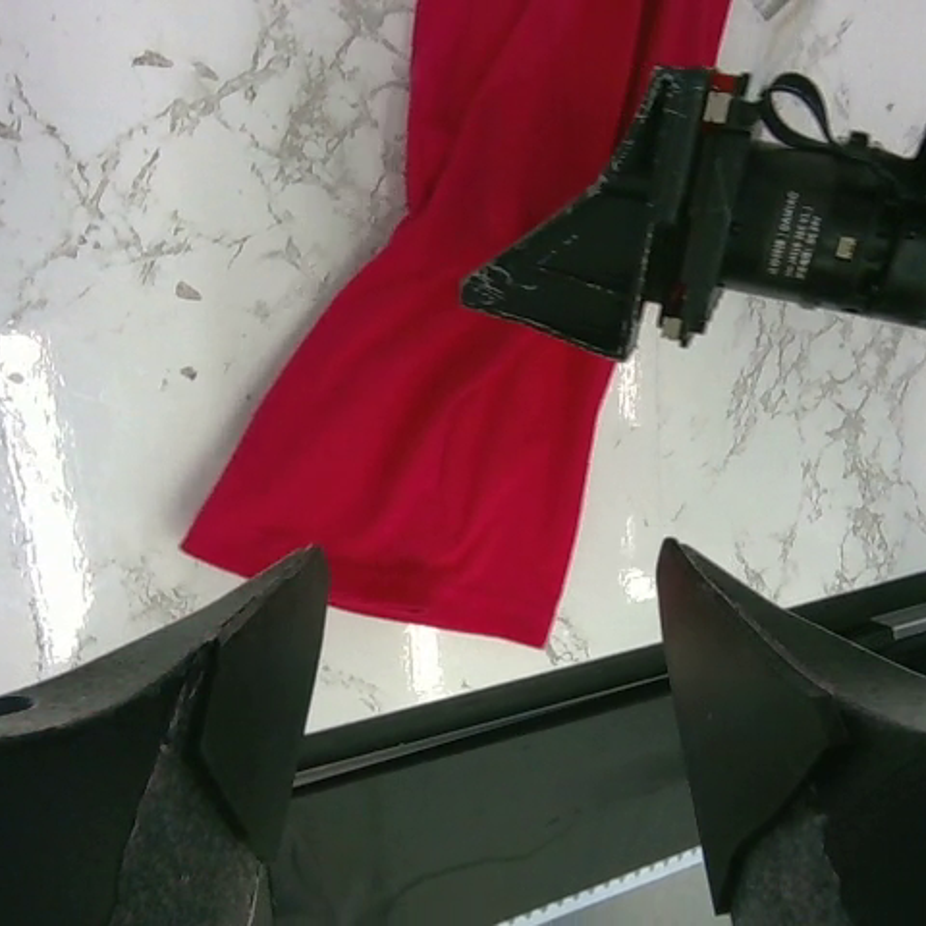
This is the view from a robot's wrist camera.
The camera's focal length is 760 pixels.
Input: Lateral offset direction of the cloth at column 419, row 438 relative to the TCP: left or right? Format: JSON
Output: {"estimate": "left"}
